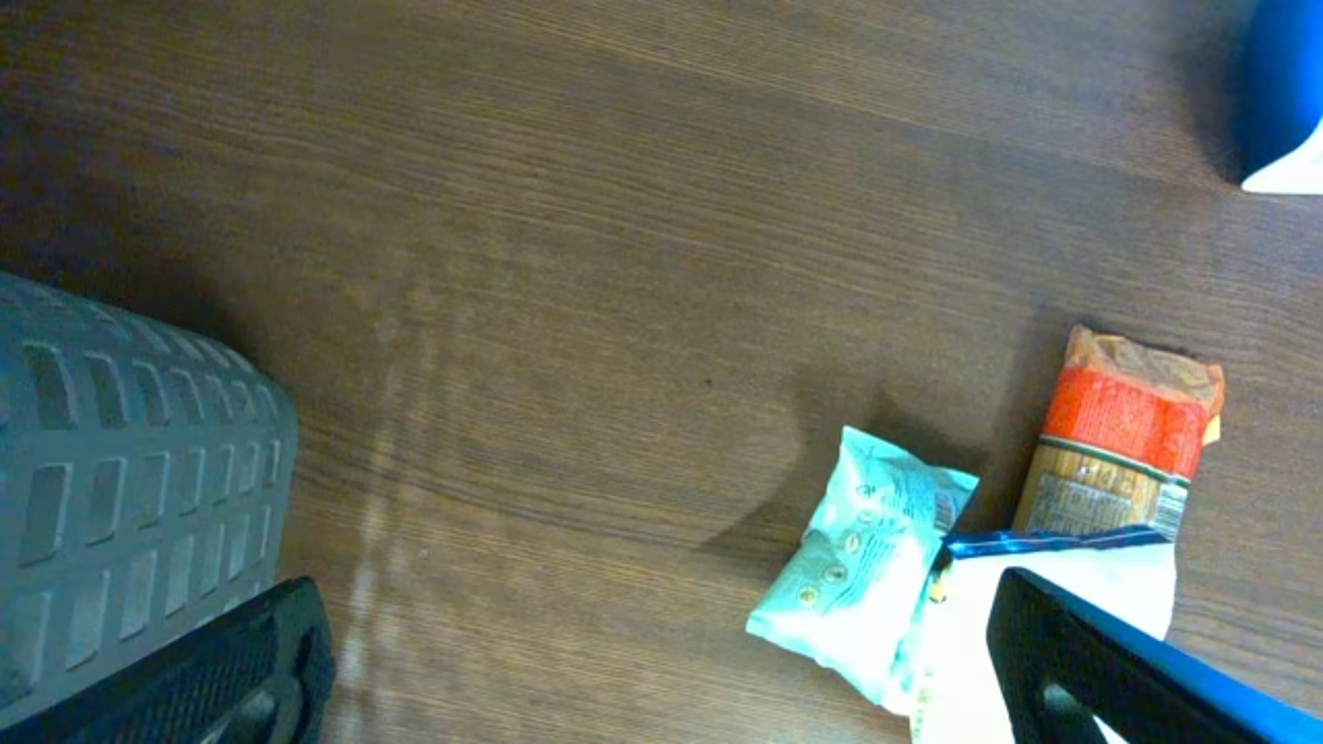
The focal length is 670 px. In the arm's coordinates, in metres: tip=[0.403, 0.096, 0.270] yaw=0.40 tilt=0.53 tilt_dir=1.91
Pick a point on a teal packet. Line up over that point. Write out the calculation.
Teal packet: at (834, 610)
Going straight down, the gripper lands at: (643, 470)
Gap right in the image ≈ 0.096 m
Gap up in the image ≈ -0.066 m
Image right, in the arm's axes = (cos(yaw), sin(yaw)) = (cos(0.40), sin(0.40)) = (0.921, 0.389)
Image up, in the arm's axes = (-sin(yaw), cos(yaw)) = (-0.389, 0.921)
Move = gap right × image right + gap up × image up = 0.096 × (0.921, 0.389) + (-0.066) × (-0.389, 0.921) = (0.114, -0.023) m
Target = tip + move = (0.403, 0.096) + (0.114, -0.023) = (0.517, 0.073) m
Distance to move = √(0.114² + (-0.023)²) = 0.116 m
Lined up before the move (within 0.02 m)? 0.116 ≥ 0.02, so no
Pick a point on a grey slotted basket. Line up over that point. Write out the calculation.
Grey slotted basket: at (149, 430)
Going straight down, the gripper lands at: (643, 470)
Gap right in the image ≈ -0.168 m
Gap up in the image ≈ 0.021 m
Image right, in the arm's axes = (cos(yaw), sin(yaw)) = (cos(0.40), sin(0.40)) = (0.921, 0.389)
Image up, in the arm's axes = (-sin(yaw), cos(yaw)) = (-0.389, 0.921)
Move = gap right × image right + gap up × image up = -0.168 × (0.921, 0.389) + 0.021 × (-0.389, 0.921) = (-0.163, -0.046) m
Target = tip + move = (0.403, 0.096) + (-0.163, -0.046) = (0.240, 0.050) m
Distance to move = √((-0.163)² + (-0.046)²) = 0.169 m
Lined up before the move (within 0.02 m)? 0.169 ≥ 0.02, so no
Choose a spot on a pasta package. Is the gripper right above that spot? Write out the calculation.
Pasta package: at (1131, 424)
Going straight down, the gripper lands at: (643, 470)
Gap right in the image ≈ 0.258 m
Gap up in the image ≈ 0.030 m
Image right, in the arm's axes = (cos(yaw), sin(yaw)) = (cos(0.40), sin(0.40)) = (0.921, 0.389)
Image up, in the arm's axes = (-sin(yaw), cos(yaw)) = (-0.389, 0.921)
Move = gap right × image right + gap up × image up = 0.258 × (0.921, 0.389) + 0.030 × (-0.389, 0.921) = (0.226, 0.128) m
Target = tip + move = (0.403, 0.096) + (0.226, 0.128) = (0.629, 0.224) m
Distance to move = √(0.226² + 0.128²) = 0.260 m
Lined up (within 0.02 m)? 0.260 ≥ 0.02, so no
